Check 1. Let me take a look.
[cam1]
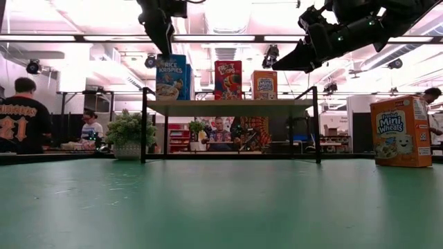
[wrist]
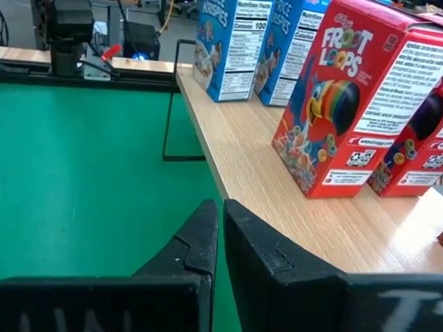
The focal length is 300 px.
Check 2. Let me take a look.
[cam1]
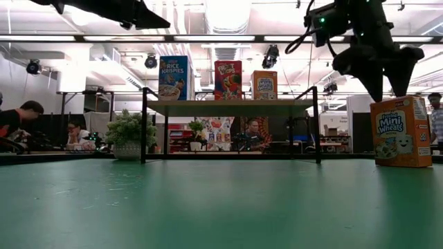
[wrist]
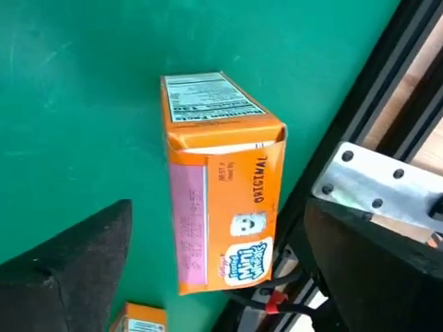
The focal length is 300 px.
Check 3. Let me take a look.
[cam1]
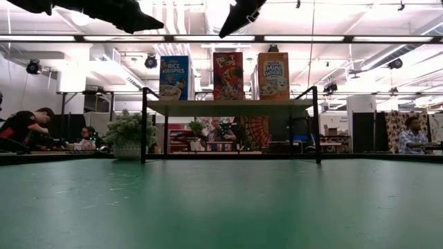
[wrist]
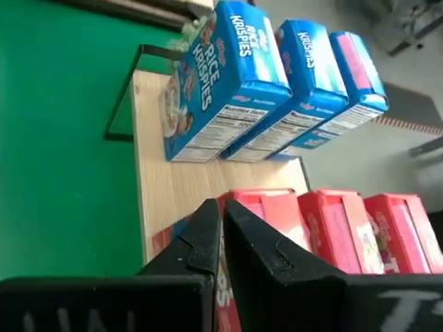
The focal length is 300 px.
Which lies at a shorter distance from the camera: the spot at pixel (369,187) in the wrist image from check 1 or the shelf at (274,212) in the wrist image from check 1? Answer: shelf at (274,212) in the wrist image from check 1
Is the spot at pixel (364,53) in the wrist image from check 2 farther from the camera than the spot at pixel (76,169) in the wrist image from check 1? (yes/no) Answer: no
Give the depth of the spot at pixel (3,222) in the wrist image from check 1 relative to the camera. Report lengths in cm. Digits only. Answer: 30.6
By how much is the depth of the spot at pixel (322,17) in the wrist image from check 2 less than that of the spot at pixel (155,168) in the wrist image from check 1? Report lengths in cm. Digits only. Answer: 22.5
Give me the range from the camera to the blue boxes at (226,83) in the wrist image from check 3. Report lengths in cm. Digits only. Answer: 19.3
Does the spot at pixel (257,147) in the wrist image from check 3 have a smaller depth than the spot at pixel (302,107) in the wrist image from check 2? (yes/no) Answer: no
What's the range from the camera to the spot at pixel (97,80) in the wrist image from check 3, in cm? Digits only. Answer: 42.8
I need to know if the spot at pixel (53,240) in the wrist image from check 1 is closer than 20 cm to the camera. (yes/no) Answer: no
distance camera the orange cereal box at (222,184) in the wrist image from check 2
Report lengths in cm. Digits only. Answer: 10.1
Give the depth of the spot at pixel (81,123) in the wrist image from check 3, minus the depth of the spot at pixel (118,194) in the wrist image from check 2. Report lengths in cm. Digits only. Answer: 15.2
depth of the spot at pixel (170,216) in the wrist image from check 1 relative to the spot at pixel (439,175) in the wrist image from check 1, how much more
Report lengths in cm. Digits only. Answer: 12.8
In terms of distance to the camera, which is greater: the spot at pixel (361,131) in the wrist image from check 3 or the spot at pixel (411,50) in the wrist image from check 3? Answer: spot at pixel (411,50) in the wrist image from check 3
